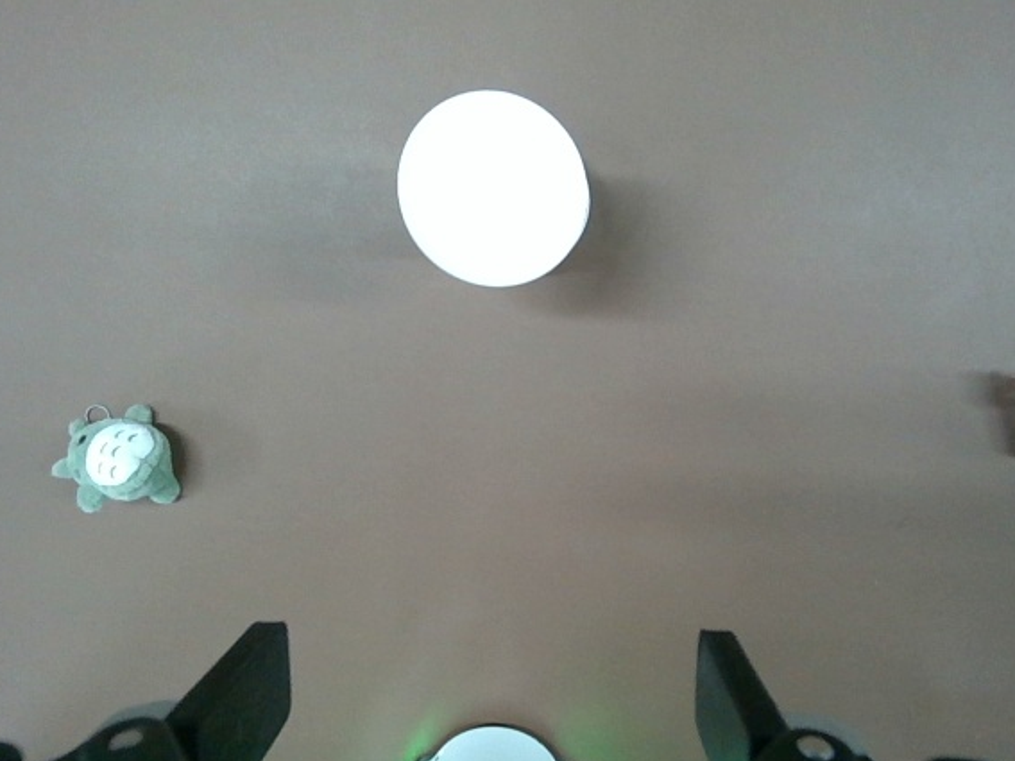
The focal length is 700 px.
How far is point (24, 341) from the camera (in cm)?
66.8
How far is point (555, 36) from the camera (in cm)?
60.5
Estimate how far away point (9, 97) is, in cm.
62.3
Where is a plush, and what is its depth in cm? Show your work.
Position in the image: (120, 461)
Edge pixels: (55, 465), (168, 449)
Size in pixels = sqrt((168 - 55)^2 + (465 - 449)^2) = 114 px
Real size ≈ 11.0 cm
Depth = focal length * real size / size in pixels = 700 * 11.0 / 114 = 67.5 cm
